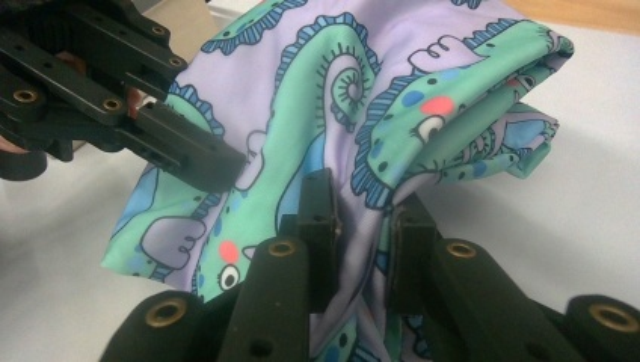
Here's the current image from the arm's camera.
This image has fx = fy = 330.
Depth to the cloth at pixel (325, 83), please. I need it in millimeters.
approximately 92 mm
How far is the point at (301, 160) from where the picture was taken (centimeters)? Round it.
approximately 9 cm
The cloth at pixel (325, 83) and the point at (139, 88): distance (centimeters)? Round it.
approximately 10 cm
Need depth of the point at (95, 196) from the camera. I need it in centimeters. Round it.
approximately 30 cm
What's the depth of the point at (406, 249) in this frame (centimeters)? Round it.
approximately 8 cm
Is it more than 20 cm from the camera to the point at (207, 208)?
no
